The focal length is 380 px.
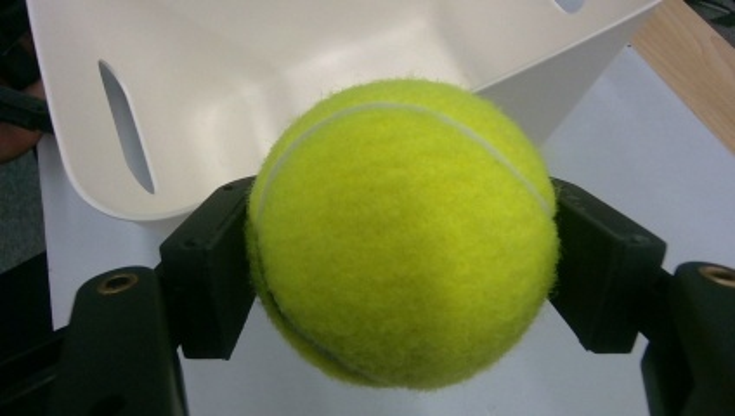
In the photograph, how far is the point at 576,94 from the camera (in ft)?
0.638

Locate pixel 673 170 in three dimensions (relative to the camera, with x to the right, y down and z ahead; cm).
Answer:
(22.9, -2.7, 27.9)

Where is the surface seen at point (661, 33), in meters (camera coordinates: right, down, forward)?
(0.278, -0.164, 0.353)

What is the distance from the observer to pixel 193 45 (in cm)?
26.3

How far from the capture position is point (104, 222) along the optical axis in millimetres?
285

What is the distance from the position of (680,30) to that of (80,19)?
47.5 centimetres

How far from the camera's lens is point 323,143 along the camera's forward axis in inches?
2.88

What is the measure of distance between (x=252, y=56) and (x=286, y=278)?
0.266 meters

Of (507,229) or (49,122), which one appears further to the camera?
(49,122)

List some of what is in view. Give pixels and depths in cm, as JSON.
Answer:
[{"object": "tennis ball", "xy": [403, 229], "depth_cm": 6.8}]

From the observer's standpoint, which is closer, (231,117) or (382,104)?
(382,104)

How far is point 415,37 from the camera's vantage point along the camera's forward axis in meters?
0.327

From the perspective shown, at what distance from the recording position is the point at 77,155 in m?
0.136

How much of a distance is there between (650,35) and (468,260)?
0.415 metres

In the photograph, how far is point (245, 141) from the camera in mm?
298

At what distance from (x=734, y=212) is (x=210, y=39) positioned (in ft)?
1.282

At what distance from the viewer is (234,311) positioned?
8.1 centimetres

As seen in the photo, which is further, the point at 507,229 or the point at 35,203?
the point at 35,203
